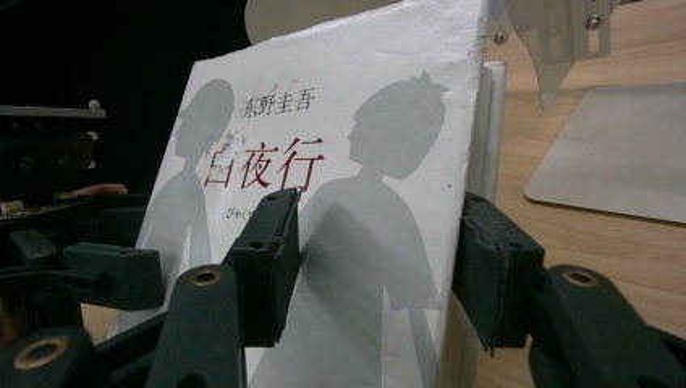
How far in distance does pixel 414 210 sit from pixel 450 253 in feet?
0.045

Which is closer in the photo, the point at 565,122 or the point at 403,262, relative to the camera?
the point at 403,262

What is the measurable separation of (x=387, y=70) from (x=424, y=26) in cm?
1.6

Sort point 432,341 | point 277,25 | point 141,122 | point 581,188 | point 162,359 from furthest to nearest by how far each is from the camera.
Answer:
point 141,122 > point 277,25 > point 581,188 > point 432,341 > point 162,359

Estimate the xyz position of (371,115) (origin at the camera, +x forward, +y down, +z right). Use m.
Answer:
(0.105, -0.023, 0.009)

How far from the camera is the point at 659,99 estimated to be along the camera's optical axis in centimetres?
22.8

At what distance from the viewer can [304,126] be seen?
125mm

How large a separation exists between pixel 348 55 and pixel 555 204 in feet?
0.507

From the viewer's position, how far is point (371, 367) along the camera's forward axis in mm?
88

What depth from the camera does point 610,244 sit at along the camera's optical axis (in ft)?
0.557

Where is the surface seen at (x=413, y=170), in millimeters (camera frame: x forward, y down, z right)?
(93, -6, 19)

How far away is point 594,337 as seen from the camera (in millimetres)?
49

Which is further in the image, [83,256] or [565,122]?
[565,122]

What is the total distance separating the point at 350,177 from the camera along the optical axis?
0.338 ft

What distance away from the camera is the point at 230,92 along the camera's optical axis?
17.1cm

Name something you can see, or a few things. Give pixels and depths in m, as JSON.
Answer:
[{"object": "rack", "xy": [615, 152], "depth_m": 0.209}, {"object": "book", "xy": [356, 162], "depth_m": 0.103}]

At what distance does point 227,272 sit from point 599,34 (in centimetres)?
30.7

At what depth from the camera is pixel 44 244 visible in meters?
0.143
